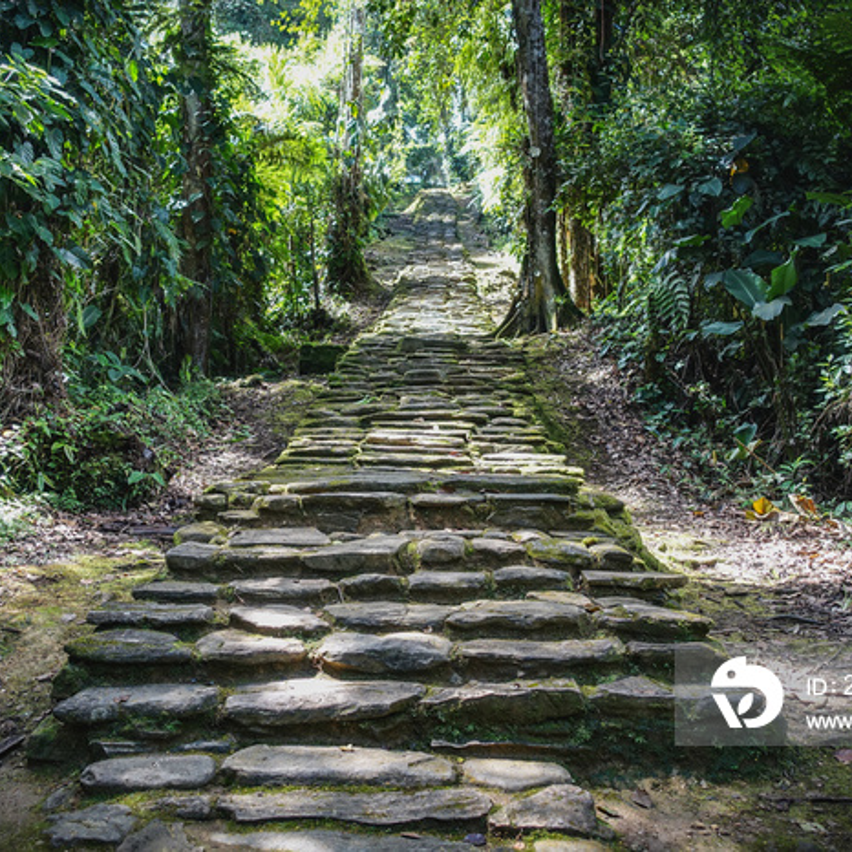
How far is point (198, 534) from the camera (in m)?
3.38
